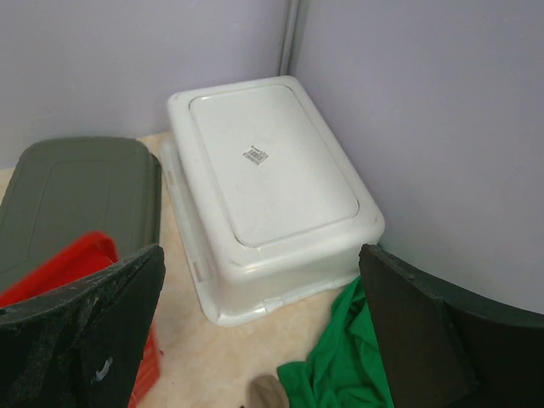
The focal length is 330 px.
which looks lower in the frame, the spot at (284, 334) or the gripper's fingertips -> the spot at (284, 334)
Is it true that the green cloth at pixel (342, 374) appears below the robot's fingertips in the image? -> yes
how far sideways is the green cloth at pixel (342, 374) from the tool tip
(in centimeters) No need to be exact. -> right by 11 centimeters
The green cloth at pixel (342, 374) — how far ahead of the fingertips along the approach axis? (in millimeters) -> 46 millimeters
